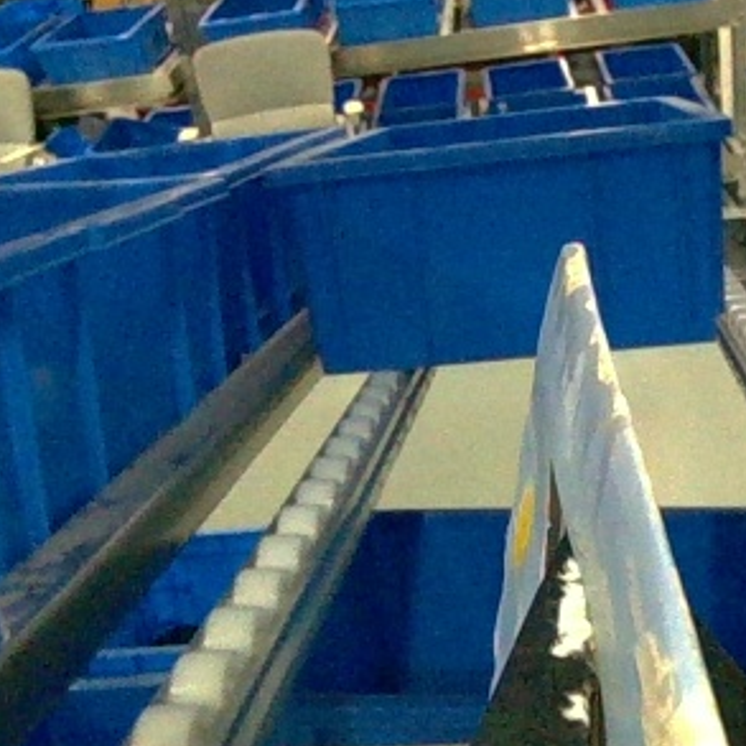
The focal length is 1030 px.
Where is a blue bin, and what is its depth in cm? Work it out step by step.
Pixel: (434, 230)
Edge pixels: (303, 256), (719, 216)
Span in the image = sqrt((719 - 303)**2 + (256 - 216)**2) = 418 px
Actual span ~ 31.6 cm
Depth = focal length * actual span / span in the image = 1030 * 31.6 / 418 = 77.9 cm
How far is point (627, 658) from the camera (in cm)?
8.0
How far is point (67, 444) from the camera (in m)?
0.544
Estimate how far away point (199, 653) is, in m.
0.438
